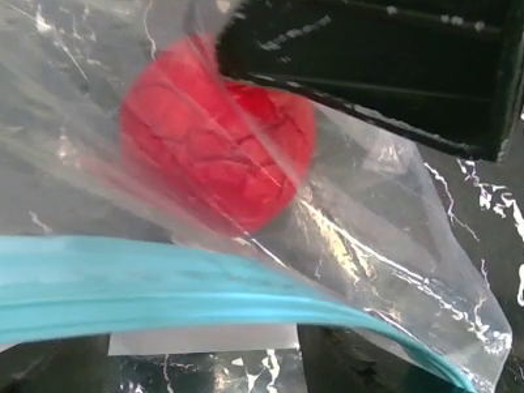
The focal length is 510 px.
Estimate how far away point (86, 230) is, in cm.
19.2
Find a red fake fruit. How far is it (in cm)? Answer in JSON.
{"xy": [225, 145], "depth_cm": 14.9}
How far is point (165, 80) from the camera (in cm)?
15.1
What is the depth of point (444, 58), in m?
0.098
